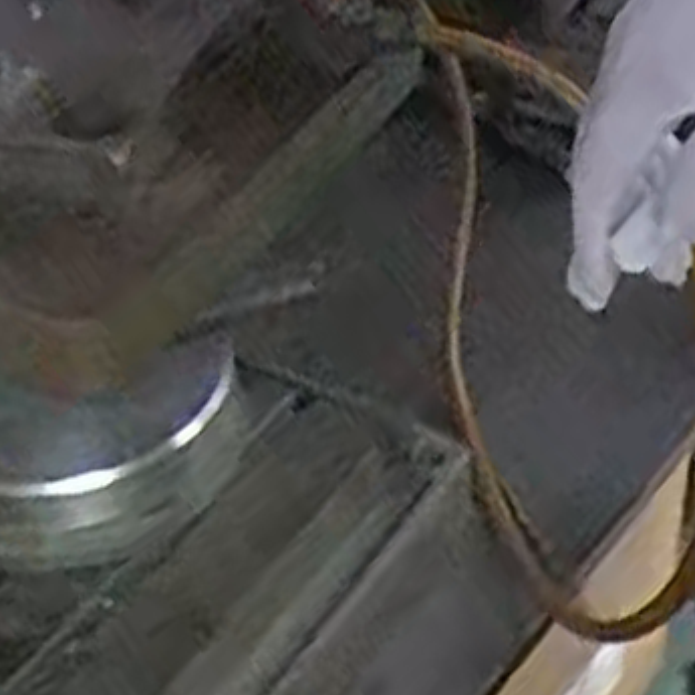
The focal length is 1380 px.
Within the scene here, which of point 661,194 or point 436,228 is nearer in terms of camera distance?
point 661,194

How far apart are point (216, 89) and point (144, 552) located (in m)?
0.246

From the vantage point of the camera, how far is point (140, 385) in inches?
26.34

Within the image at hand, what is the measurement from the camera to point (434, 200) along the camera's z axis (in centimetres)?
85.9

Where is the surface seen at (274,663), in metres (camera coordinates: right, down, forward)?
(-0.034, 0.151, 0.682)

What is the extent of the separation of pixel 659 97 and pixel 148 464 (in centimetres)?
34.0

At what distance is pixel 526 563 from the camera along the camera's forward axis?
2.507 ft

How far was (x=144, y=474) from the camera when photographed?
0.680 m

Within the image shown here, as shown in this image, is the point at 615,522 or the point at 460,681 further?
the point at 615,522

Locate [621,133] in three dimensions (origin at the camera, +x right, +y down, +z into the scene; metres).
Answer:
(0.089, -0.069, 0.441)

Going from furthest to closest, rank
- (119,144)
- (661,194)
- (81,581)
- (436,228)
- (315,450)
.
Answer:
(436,228)
(315,450)
(81,581)
(119,144)
(661,194)

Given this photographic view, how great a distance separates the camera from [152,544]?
0.691 m

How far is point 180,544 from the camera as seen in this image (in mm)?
694

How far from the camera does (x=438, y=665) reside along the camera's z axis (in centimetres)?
71.6

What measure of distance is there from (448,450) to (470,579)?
74 mm

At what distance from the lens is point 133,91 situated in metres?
0.515

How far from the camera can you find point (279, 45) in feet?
1.922

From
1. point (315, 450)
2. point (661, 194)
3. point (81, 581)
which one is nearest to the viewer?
point (661, 194)

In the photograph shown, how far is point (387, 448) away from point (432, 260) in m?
0.135

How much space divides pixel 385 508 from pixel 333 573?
0.051 metres

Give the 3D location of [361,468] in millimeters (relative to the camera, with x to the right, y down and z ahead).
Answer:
(8, 65, 751)

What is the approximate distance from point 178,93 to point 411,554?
0.309 meters

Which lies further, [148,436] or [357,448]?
[357,448]
